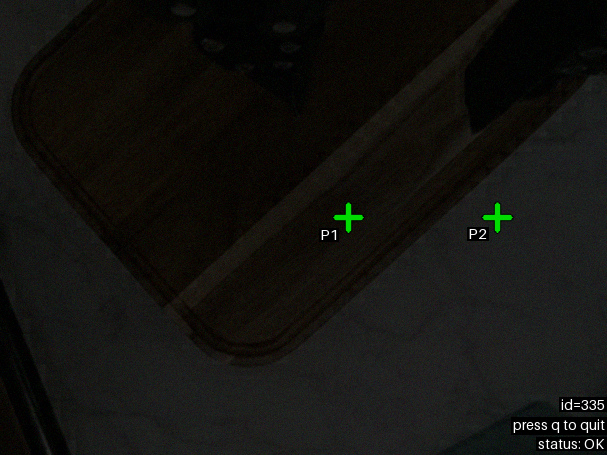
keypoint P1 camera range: 0.43 m.
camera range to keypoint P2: 0.44 m.
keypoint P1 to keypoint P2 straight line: 0.11 m.
